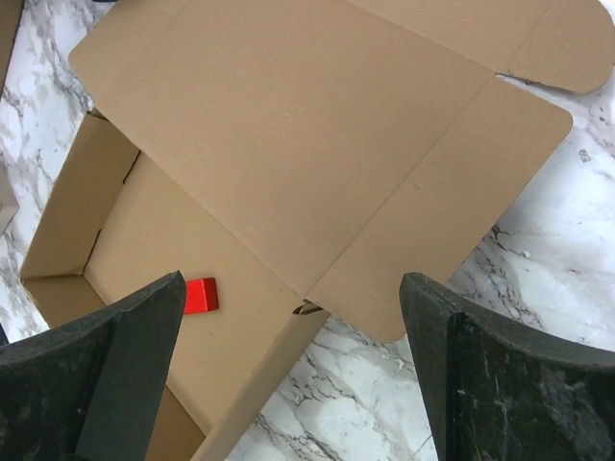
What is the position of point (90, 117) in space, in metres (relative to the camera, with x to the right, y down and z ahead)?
(-0.187, -0.098, 0.320)

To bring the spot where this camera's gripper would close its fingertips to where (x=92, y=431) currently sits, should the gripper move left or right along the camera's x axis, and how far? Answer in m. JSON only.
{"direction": "left", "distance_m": 0.042}

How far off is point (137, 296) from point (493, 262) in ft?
0.662

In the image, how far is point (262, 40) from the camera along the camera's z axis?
287 millimetres

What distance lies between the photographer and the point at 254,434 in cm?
30.9

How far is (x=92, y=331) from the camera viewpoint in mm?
87

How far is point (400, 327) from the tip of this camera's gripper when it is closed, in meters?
0.075

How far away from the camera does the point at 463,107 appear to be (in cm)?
23.2

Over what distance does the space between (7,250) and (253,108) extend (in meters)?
0.440

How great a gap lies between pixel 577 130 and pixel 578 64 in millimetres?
37

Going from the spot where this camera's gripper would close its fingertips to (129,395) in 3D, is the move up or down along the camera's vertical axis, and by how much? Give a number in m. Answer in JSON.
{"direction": "down", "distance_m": 0.026}

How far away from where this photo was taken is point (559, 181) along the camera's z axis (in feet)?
0.709

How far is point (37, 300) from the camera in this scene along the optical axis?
359mm

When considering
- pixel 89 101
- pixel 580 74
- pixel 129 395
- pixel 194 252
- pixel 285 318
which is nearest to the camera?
pixel 129 395

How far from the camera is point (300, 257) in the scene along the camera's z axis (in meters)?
0.227

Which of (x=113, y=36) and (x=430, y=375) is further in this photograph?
(x=113, y=36)

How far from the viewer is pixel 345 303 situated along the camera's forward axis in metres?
0.209

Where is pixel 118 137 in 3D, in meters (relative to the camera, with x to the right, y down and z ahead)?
(-0.177, -0.088, 0.348)

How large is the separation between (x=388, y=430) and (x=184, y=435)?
177 millimetres

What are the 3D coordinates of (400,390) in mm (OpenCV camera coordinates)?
(62, 107, 255)

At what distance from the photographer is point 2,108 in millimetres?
508

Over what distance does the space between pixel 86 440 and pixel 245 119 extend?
0.223 metres

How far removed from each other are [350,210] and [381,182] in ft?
0.081

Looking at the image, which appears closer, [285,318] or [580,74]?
[580,74]

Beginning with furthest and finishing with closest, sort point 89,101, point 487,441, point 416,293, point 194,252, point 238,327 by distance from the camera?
point 89,101 > point 194,252 > point 238,327 > point 416,293 > point 487,441

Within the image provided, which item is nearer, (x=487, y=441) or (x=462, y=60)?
(x=487, y=441)

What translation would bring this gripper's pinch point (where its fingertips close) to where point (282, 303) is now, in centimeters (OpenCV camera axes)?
(-1.4, 3.8, 14.8)
